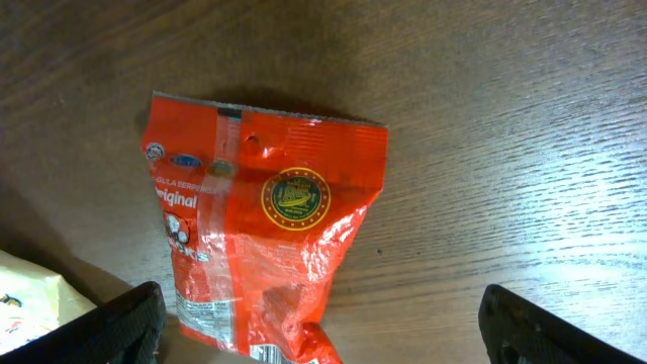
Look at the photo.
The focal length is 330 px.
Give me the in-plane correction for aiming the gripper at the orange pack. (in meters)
Lining up the fingers on the orange pack means moving them 0.023 m to the left and 0.014 m up.
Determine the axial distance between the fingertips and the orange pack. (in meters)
The approach-axis offset between the TCP and the orange pack is 0.058 m.
